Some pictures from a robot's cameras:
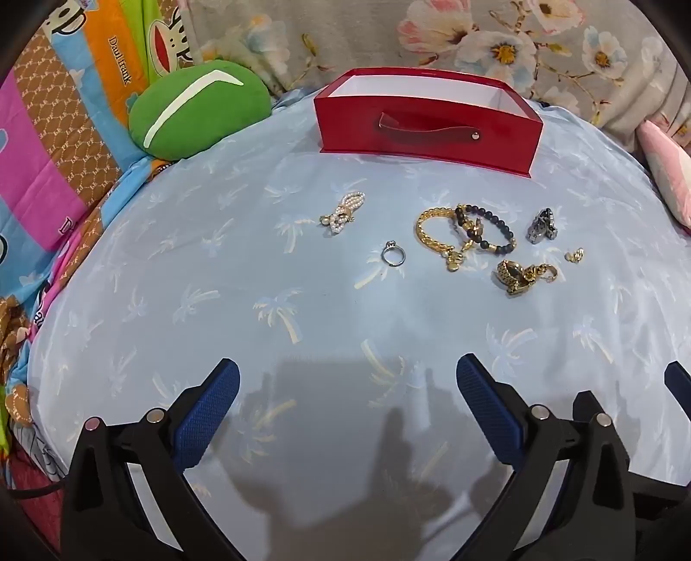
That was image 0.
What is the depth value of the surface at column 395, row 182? 29.9 cm.
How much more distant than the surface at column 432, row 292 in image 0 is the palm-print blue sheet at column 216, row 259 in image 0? 4.9 cm.
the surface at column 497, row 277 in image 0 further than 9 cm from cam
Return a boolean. True
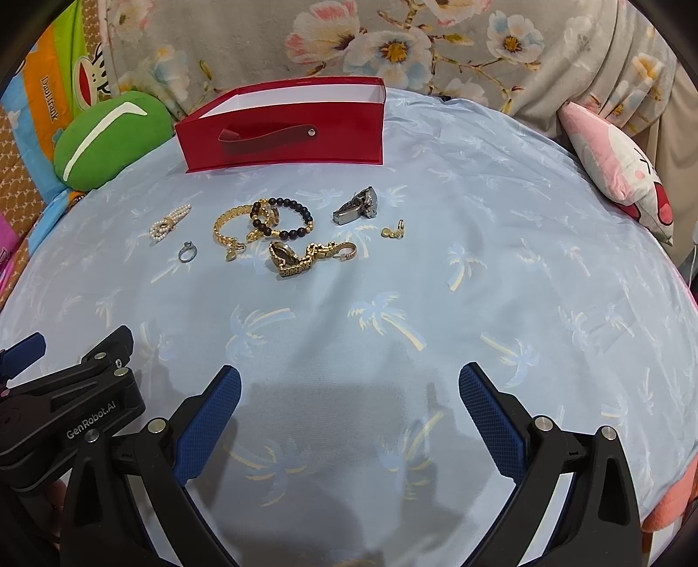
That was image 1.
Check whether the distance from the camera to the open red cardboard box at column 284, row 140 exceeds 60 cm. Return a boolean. False
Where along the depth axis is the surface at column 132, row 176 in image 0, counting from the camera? 39.7 cm.
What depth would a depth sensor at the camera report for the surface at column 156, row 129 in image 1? 46.2 cm.
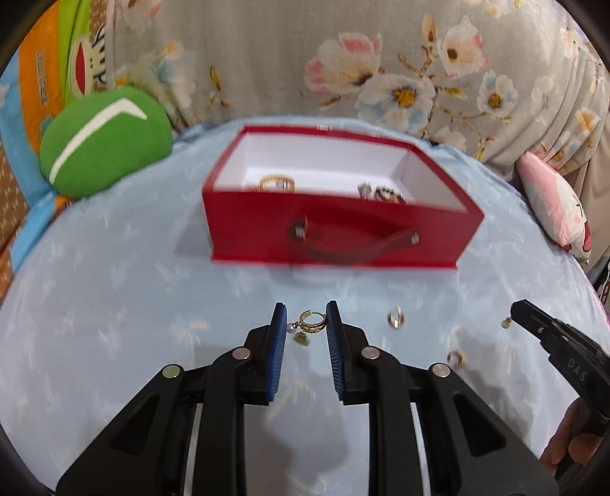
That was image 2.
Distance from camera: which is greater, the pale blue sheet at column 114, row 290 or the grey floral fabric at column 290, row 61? The grey floral fabric.
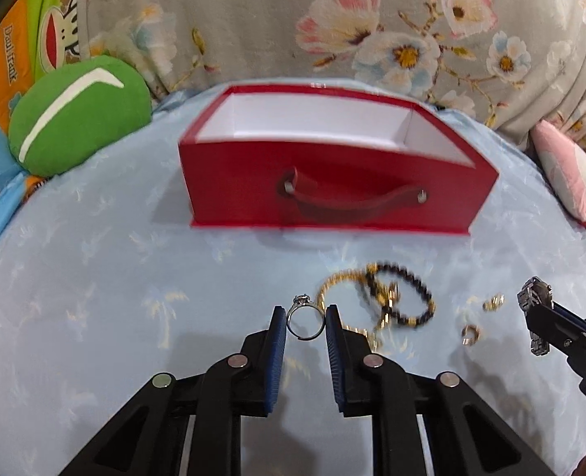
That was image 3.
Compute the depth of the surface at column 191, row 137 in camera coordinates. 21.2 cm.
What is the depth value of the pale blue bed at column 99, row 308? 16.7 cm.
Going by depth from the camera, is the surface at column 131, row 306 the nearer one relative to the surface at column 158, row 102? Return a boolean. True
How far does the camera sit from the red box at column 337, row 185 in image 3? 21.6 cm.
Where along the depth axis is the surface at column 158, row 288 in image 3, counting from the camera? 19.0 cm.
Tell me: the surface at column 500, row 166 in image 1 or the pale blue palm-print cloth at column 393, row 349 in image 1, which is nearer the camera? The pale blue palm-print cloth at column 393, row 349 in image 1.
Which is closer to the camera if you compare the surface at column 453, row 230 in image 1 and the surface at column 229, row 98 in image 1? The surface at column 453, row 230 in image 1.
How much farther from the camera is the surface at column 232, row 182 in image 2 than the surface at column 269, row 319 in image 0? 11.9 cm.
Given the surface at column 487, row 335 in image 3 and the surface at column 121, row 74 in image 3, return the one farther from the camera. The surface at column 121, row 74 in image 3.
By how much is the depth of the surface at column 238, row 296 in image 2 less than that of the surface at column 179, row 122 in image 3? 19.9 cm.
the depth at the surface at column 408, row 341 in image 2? 20.2 cm.
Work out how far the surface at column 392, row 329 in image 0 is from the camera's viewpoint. 18.5 cm.
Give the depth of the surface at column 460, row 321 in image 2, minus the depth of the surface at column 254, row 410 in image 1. 7.9 cm.
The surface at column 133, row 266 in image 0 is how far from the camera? 26.5 cm.
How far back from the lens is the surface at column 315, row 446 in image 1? 12.9 cm.
